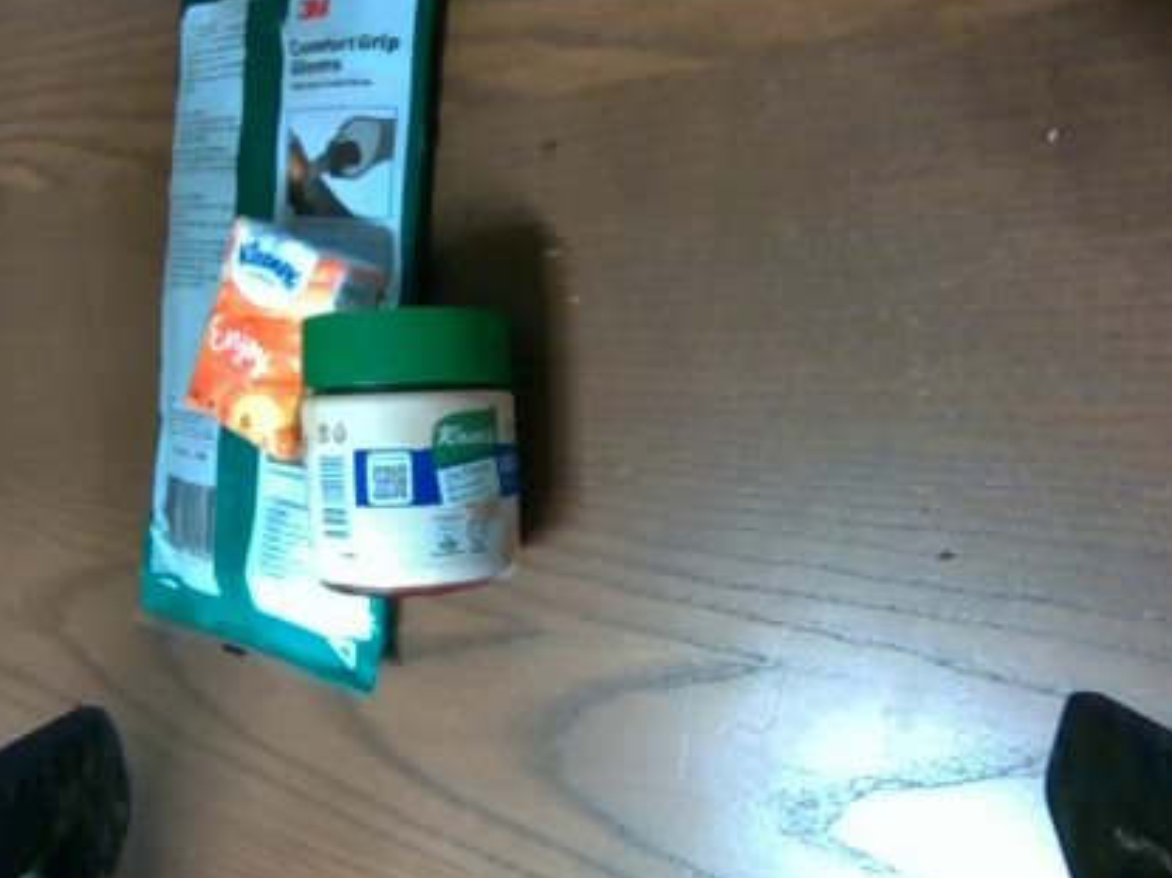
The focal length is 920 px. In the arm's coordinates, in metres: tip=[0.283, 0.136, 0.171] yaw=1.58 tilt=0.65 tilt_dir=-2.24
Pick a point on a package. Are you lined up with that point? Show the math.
Package: pixel (312, 15)
Where the gripper would land if it went straight down: (908, 555)
Gap right in the image: about -0.208 m
Gap up in the image: about 0.183 m
Image right, in the arm's axes = (cos(yaw), sin(yaw)) = (cos(1.58), sin(1.58)) = (-0.009, 1.000)
Image up, in the arm's axes = (-sin(yaw), cos(yaw)) = (-1.000, -0.009)
Move = gap right * image right + gap up * image up = -0.208 * (-0.009, 1.000) + 0.183 * (-1.000, -0.009) = (-0.181, -0.210) m
New position = tip + move = (0.283, 0.136) + (-0.181, -0.210) = (0.102, -0.074) m
Distance to move = sqrt((-0.181)^2 + (-0.210)^2) = 0.277 m
Lined up (within 0.02 m)? 0.277 >= 0.02, so no
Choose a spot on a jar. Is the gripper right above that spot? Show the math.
Jar: pixel (405, 368)
Where the gripper would land if it went straight down: (908, 555)
Gap right in the image: about -0.128 m
Gap up in the image: about 0.051 m
Image right, in the arm's axes = (cos(yaw), sin(yaw)) = (cos(1.58), sin(1.58)) = (-0.009, 1.000)
Image up, in the arm's axes = (-sin(yaw), cos(yaw)) = (-1.000, -0.009)
Move = gap right * image right + gap up * image up = -0.128 * (-0.009, 1.000) + 0.051 * (-1.000, -0.009) = (-0.050, -0.128) m
New position = tip + move = (0.283, 0.136) + (-0.050, -0.128) = (0.233, 0.008) m
Distance to move = sqrt((-0.050)^2 + (-0.128)^2) = 0.137 m
Lined up (within 0.02 m)? 0.137 >= 0.02, so no
